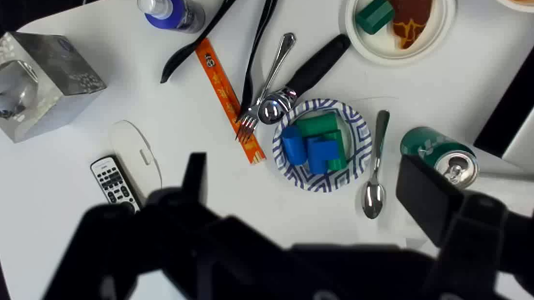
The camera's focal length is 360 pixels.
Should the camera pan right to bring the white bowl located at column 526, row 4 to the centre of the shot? Yes
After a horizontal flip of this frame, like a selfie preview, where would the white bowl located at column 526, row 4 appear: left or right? Left
